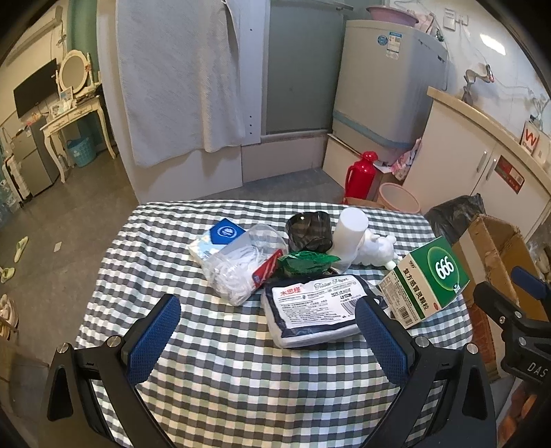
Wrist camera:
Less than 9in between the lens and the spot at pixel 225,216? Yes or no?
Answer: no
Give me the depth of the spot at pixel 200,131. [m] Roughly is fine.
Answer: 0.86m
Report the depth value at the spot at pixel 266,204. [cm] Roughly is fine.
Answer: 36cm
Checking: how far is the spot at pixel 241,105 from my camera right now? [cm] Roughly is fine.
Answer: 89cm
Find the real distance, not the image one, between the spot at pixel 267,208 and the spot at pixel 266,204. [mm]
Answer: 11mm
